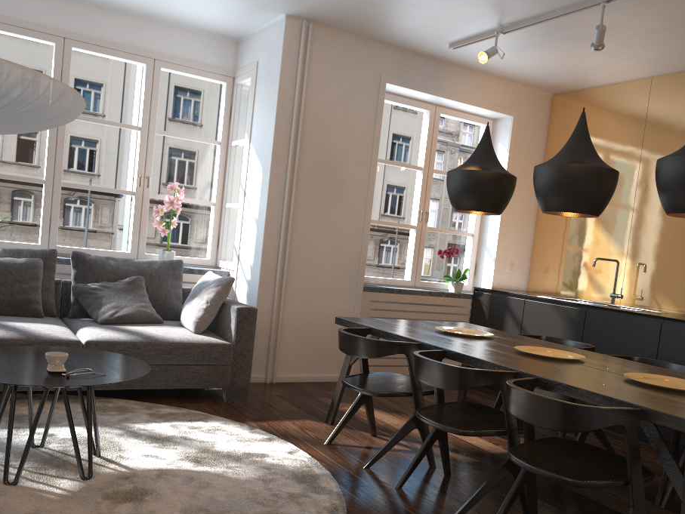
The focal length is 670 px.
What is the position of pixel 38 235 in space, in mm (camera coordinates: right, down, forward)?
(-24670, -1760, 54116)

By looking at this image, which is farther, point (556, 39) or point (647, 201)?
point (647, 201)

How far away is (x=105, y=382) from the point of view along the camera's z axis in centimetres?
268

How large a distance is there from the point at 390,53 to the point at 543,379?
11.8 ft

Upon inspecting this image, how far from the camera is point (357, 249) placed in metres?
5.54

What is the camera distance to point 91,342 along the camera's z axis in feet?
13.0

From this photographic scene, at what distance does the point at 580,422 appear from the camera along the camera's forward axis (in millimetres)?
2294

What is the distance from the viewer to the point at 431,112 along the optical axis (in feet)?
20.0

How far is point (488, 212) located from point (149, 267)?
8.42ft

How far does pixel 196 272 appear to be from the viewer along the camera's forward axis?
18.1 ft

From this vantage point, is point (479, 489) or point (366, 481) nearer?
point (479, 489)

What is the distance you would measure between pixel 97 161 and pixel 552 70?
54.4 meters

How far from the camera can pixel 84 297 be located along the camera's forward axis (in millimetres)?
4563

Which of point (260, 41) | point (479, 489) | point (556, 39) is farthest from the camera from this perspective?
point (260, 41)

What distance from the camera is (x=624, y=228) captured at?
5.69m

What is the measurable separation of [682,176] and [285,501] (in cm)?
212

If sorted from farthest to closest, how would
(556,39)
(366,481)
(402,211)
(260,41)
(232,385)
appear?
(402,211) > (260,41) > (556,39) > (232,385) > (366,481)

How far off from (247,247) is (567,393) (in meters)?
3.25

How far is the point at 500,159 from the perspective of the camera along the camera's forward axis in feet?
20.9

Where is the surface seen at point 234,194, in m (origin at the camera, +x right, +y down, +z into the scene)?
(-4.78, -2.76, 29.74)

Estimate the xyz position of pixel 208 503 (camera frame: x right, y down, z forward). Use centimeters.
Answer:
(-55, 102, 270)

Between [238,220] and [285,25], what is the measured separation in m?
1.56

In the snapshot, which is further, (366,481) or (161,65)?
(161,65)
